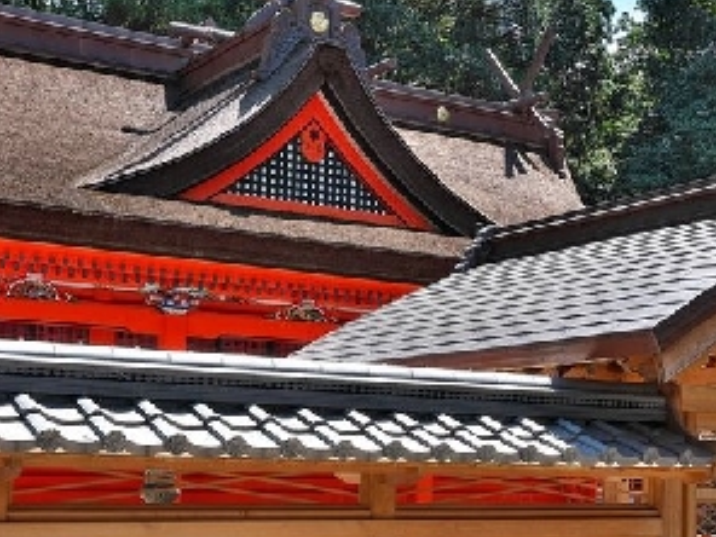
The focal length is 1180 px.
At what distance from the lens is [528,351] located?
6974 mm

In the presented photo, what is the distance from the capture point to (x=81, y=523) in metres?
5.28

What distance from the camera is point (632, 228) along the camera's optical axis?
9.03 meters

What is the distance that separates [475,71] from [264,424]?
26.9m

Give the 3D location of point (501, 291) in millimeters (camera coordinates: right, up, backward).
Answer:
(1075, -177, -8822)

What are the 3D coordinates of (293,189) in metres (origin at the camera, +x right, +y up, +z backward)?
(-0.69, 0.84, -12.91)

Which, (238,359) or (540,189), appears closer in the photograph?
(238,359)

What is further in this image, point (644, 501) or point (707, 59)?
point (707, 59)

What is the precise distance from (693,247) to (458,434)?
8.99ft

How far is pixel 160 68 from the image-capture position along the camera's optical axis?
16091 mm

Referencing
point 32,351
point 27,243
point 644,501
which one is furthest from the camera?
point 27,243

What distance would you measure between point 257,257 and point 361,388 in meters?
5.82

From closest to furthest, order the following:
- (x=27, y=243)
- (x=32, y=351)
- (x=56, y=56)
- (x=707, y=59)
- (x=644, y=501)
(x=32, y=351) → (x=644, y=501) → (x=27, y=243) → (x=56, y=56) → (x=707, y=59)

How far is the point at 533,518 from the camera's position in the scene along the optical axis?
6.48m

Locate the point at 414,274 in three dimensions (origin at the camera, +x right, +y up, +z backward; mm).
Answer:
(604, -73, -12503)

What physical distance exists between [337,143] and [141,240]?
3.13m

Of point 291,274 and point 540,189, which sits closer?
point 291,274

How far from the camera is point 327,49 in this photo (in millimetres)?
12936

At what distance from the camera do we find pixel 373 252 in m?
12.1

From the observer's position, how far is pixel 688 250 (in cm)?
762

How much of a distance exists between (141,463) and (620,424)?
2.71m

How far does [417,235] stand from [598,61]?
71.9ft

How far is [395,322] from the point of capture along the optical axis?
30.5 ft
